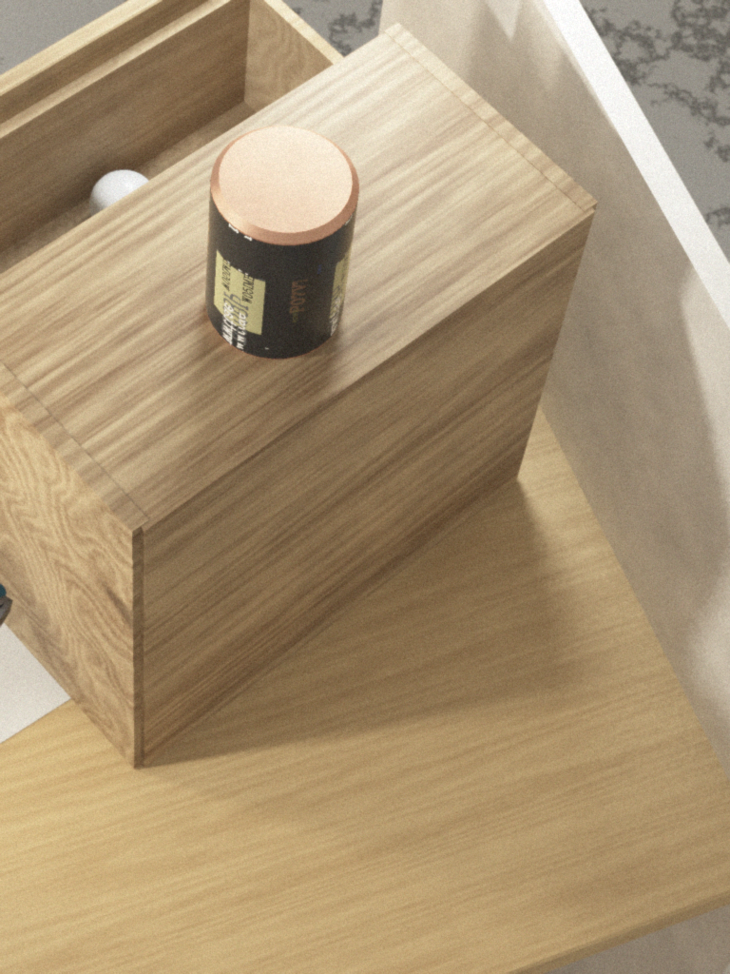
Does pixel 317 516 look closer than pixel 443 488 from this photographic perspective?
Yes

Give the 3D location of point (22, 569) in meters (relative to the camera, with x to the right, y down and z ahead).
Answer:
(-0.203, 0.049, 1.292)

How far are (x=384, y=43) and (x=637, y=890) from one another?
53.7 centimetres

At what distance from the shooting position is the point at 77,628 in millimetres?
1272

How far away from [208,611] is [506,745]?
0.250 metres

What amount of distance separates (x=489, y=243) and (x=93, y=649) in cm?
33.0

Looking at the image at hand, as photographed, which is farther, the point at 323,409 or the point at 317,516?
the point at 317,516

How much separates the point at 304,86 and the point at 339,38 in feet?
4.207

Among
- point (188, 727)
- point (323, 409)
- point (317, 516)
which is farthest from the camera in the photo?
point (188, 727)

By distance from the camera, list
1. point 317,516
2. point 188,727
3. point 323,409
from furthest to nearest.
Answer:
1. point 188,727
2. point 317,516
3. point 323,409

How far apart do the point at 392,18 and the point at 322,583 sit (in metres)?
0.464

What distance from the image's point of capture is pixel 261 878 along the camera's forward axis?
1.328 m

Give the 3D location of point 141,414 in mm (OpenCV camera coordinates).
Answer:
(-116, -38, 1129)

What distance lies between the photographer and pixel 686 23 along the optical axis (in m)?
2.559

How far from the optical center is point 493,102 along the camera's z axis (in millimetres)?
1437

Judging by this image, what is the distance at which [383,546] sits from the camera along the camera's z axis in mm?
1379

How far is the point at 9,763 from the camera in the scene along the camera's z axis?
1351 mm

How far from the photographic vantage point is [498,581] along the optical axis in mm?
1447

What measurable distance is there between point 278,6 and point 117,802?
498 mm

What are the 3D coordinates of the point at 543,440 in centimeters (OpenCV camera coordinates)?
(12.3, -3.2, 150.5)

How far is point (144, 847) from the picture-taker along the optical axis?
1.332 metres

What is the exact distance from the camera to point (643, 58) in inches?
99.42

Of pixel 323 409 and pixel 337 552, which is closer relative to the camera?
pixel 323 409
